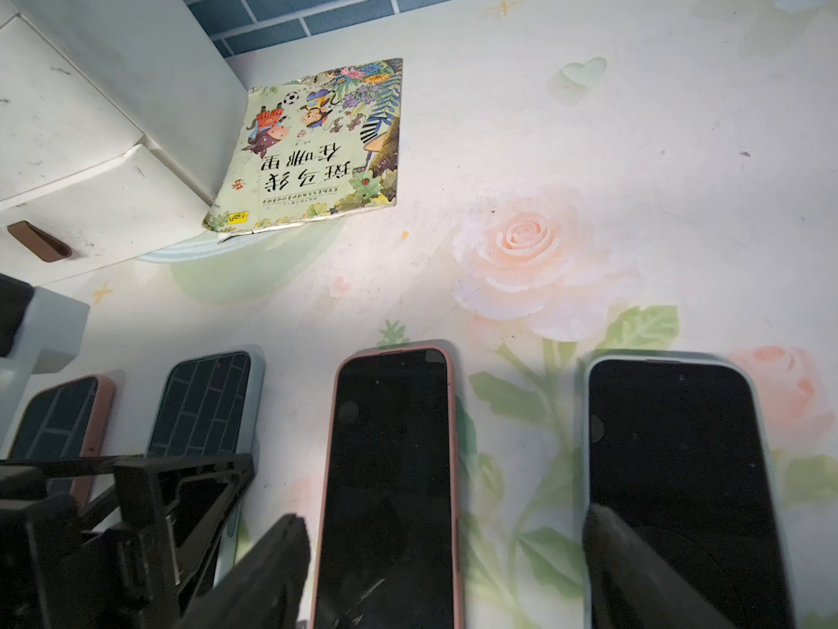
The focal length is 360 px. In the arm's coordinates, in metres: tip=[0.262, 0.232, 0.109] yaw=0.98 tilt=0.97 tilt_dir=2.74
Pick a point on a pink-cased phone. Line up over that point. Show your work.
Pink-cased phone: at (408, 348)
Where the gripper would land: (491, 525)
Offset right in the picture ~ -0.045 m
Offset up in the picture ~ 0.088 m
Picture right, in the arm's axes = (cos(yaw), sin(yaw)) = (cos(0.98), sin(0.98)) = (0.557, 0.830)
Picture up, in the arm's axes = (-sin(yaw), cos(yaw)) = (-0.830, 0.557)
Move = offset right * picture right + offset up * picture up = -0.045 * (0.557, 0.830) + 0.088 * (-0.830, 0.557) = (-0.098, 0.012) m
Goal = tip + move = (0.262, 0.232) + (-0.098, 0.012) = (0.164, 0.244) m
Length of the move = sqrt((-0.098)**2 + 0.012**2) = 0.099 m
Lined up to begin with (within 0.02 m)? 0.099 >= 0.02, so no
